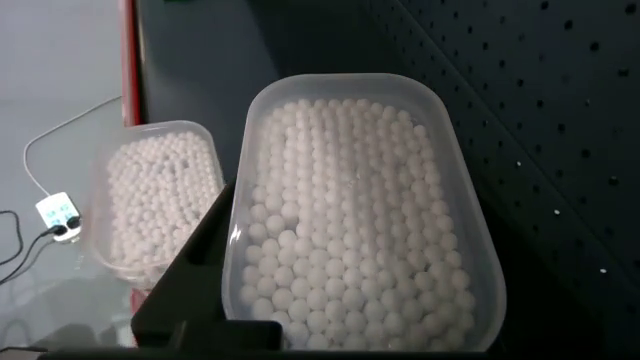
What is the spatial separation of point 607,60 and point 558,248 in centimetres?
14.0

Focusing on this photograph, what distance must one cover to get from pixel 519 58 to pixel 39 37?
6.141 feet

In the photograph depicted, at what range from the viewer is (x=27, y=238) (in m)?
1.09

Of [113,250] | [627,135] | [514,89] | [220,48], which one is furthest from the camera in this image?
[220,48]

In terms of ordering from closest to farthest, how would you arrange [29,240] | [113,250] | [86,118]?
[113,250] < [29,240] < [86,118]

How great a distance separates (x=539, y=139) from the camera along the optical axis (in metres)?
0.26

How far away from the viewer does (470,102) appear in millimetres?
321

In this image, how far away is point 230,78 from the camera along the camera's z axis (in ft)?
1.11

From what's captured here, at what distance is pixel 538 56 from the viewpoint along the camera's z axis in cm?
24.9

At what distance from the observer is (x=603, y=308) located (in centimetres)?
23.5

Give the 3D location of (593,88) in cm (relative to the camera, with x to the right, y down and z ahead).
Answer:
(18.6, -6.3, 21.9)

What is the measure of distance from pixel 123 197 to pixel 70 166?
1.35 meters

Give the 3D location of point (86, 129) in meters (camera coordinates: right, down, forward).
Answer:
(-0.928, -0.212, 1.327)

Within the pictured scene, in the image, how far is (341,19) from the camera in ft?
1.45

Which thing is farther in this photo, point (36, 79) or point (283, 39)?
point (36, 79)

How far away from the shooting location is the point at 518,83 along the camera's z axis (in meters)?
0.27

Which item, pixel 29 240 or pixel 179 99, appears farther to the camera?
pixel 29 240

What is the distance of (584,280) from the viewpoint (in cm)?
24.5

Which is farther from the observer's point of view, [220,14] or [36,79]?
[36,79]

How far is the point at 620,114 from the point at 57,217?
4.683ft

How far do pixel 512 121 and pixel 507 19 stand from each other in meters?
0.08

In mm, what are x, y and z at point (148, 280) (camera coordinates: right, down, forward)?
(-76, 45, 149)

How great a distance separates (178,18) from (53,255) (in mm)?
1083
